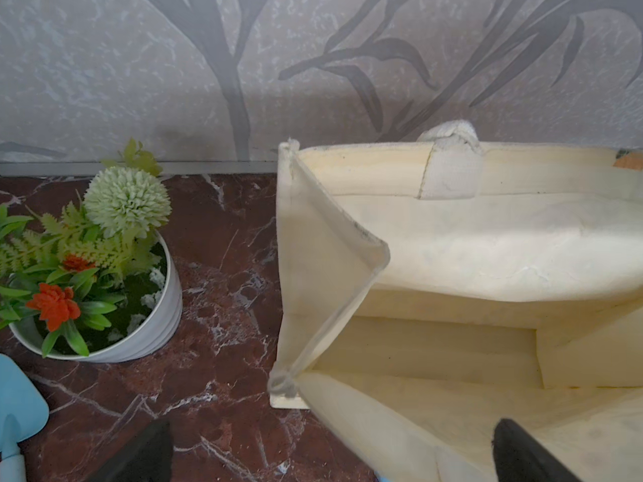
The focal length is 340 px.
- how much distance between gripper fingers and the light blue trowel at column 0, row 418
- 42.0 centimeters
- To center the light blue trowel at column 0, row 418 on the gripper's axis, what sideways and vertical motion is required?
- 33.0 centimeters left, 20.1 centimeters down
